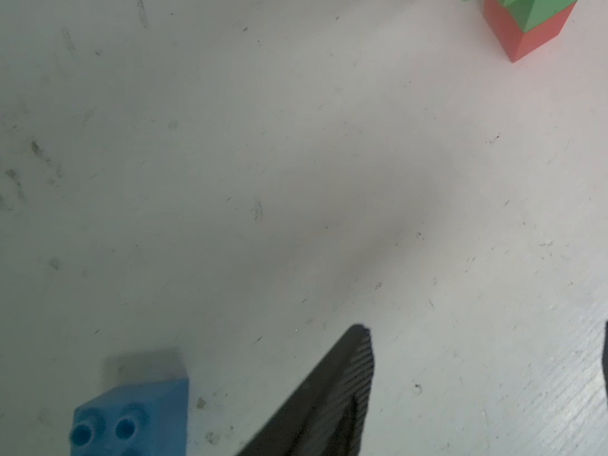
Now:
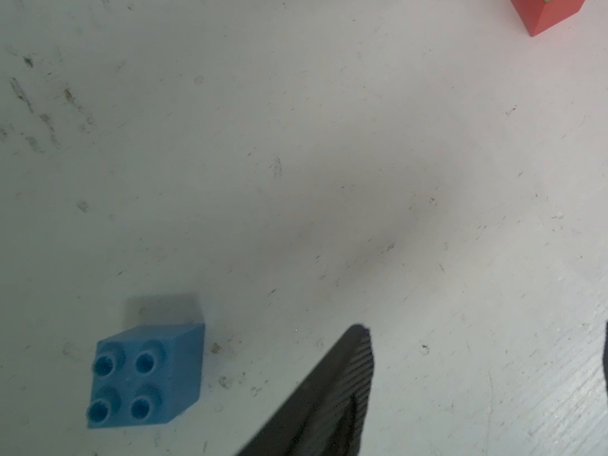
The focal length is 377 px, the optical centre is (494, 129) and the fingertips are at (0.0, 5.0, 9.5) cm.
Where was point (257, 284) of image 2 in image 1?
[242, 334]
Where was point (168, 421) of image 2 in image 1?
out of view
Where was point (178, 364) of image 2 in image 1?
[162, 425]
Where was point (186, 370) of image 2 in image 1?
[170, 430]
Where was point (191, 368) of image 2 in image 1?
[175, 427]
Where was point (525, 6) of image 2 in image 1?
[504, 33]
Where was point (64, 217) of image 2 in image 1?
[34, 277]
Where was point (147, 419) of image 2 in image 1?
out of view
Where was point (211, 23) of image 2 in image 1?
[184, 65]
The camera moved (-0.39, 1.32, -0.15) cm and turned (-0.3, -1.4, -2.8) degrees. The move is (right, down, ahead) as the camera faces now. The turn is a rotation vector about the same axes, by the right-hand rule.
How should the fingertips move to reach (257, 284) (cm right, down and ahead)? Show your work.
Match in image 1: (242, 334)
Lens distortion: small, but non-square pixels can throw off triangulation
Depth by eye ≈ 18.1 cm
Right of the camera ≈ -11.4 cm
Down from the camera ≈ 7.0 cm
From the fingertips = (right, down, depth) - fingertips = (-11.4, 7.0, 18.1) - (0.0, 5.0, 9.5) = (-11.4, 2.0, 8.6) cm
Between the fingers? no
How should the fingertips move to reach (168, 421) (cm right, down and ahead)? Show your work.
Match in image 1: out of view, so can't triangulate
Depth by eye ≈ 15.4 cm
Right of the camera ≈ -13.4 cm
Down from the camera ≈ 11.2 cm
From the fingertips = (right, down, depth) - fingertips = (-13.4, 11.2, 15.4) - (0.0, 5.0, 9.5) = (-13.4, 6.2, 5.9) cm
Between the fingers? no
